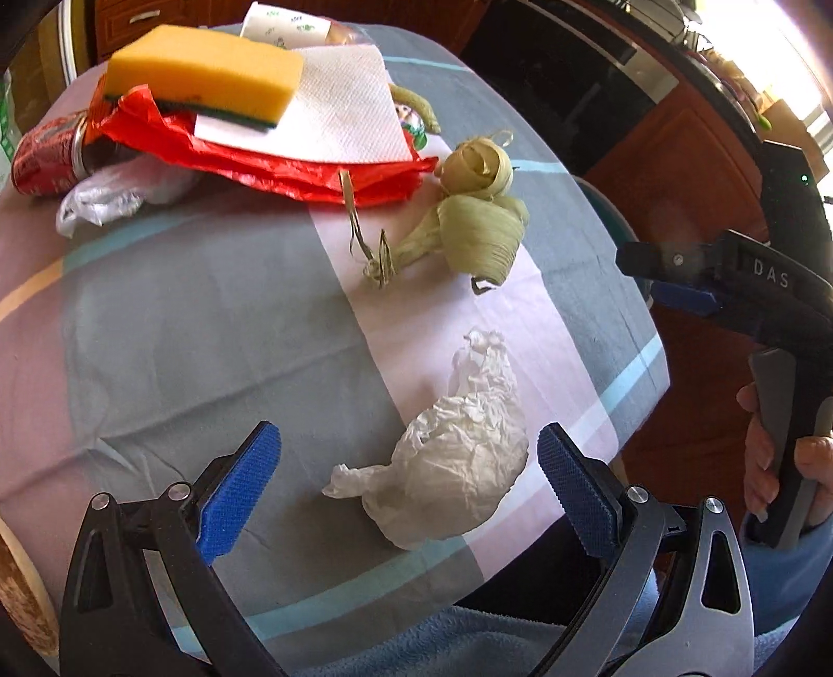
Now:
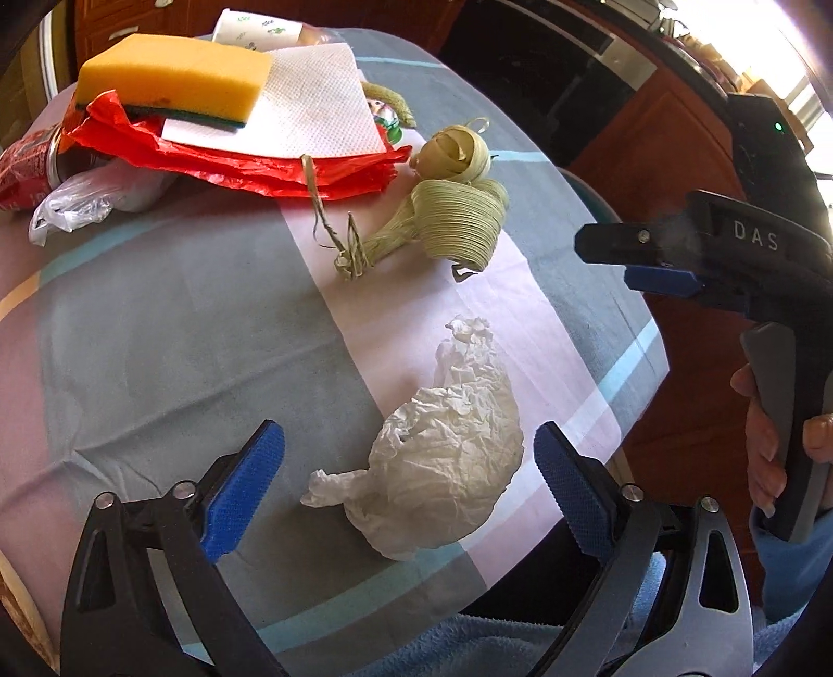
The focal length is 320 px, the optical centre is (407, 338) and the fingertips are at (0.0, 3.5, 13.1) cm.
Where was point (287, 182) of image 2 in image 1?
[317, 186]
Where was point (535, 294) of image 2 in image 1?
[547, 306]
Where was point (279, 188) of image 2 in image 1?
[309, 192]
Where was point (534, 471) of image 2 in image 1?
[537, 473]
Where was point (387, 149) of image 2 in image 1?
[413, 157]
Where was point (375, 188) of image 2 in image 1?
[401, 196]
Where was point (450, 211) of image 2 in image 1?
[474, 229]
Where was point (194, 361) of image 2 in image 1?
[223, 356]
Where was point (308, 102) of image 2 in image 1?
[337, 105]
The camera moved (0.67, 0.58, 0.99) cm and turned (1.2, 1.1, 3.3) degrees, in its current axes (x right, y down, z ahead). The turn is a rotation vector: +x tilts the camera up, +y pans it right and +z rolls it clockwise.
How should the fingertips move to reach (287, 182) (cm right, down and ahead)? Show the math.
In image 1: (317, 186)
Lens distortion: too large to triangulate
Estimated depth ≈ 14.2 cm
Right of the camera ≈ -6.1 cm
Down from the camera ≈ -8.0 cm
From the fingertips = (right, down, depth) - fingertips = (-6.1, -8.0, 14.2) - (0.0, 3.5, 13.1) = (-6.1, -11.5, 1.1) cm
If I closed now, would that point be between the fingertips? no
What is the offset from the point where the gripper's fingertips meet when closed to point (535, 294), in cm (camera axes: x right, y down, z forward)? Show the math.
In image 1: (547, 306)
Lens distortion: small
Corrected for the turn = (547, 306) rotated by (-1.2, -1.1, -3.3) degrees = (538, 305)
Shift in y = 305 - 294 = 11 px
Pixels from centre = 305 - 338 = -33 px
Depth = (focal length × move down - pixels from centre × move ahead) / shift = (320 × 0.58 - (-33) × 0.99) / 11 = (185.6 - (-32.67)) / 11 = 218.27 / 11 = 19.8 cm
Right of the camera ≈ 8.6 cm
Down from the camera ≈ -2.9 cm
From the fingertips = (right, down, depth) - fingertips = (8.6, -2.9, 19.8) - (0.0, 3.5, 13.1) = (8.6, -6.4, 6.7) cm
If I closed now, would that point be between the fingertips? no
